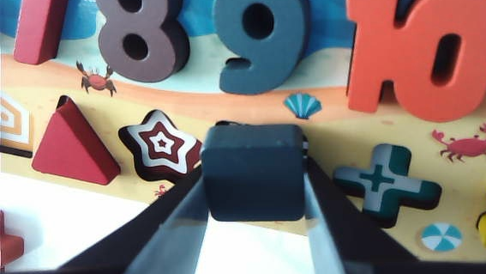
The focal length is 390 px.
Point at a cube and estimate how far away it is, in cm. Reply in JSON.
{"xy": [255, 171], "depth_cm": 11.3}
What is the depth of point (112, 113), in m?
0.164
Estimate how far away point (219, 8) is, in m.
0.123
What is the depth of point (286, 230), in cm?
17.0
